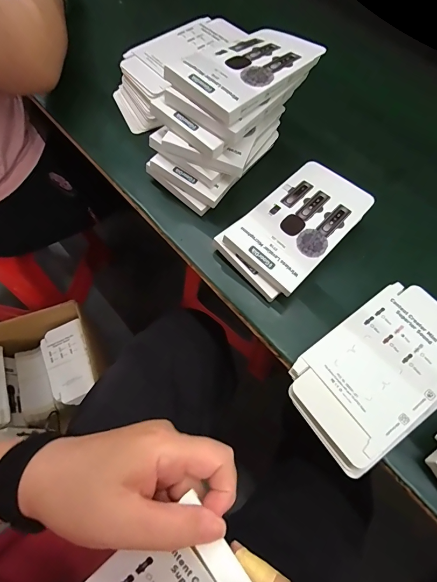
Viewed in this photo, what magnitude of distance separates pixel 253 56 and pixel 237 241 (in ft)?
0.697

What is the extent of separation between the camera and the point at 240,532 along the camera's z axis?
0.514 meters

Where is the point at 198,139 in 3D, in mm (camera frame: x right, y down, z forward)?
(-22, -173, 399)

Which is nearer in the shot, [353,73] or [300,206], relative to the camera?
[300,206]

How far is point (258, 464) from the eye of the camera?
64.8cm

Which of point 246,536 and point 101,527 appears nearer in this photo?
point 101,527

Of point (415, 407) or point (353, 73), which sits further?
point (353, 73)

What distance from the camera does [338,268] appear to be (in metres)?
0.438

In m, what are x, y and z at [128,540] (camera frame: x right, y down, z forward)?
(-0.050, 0.138, 0.194)

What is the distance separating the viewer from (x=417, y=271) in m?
0.433

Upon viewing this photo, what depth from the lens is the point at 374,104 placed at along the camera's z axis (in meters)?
0.503

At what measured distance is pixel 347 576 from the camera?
1.554 feet

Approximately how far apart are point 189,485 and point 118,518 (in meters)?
0.047

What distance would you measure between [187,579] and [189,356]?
323mm

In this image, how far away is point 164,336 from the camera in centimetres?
52.7

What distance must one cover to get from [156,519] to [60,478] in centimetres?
6.4

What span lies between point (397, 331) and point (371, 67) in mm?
370

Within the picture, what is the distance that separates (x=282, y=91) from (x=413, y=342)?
31.8 centimetres

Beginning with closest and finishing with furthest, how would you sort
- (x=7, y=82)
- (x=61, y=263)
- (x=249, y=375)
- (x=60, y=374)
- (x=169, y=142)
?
1. (x=169, y=142)
2. (x=7, y=82)
3. (x=249, y=375)
4. (x=60, y=374)
5. (x=61, y=263)

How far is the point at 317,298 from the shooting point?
434mm

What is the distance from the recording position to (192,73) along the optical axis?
37.7 centimetres

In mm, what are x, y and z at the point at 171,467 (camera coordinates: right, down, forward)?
(-29, 108, 213)

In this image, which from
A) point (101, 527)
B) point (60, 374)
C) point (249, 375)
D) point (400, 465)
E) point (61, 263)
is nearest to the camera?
point (101, 527)
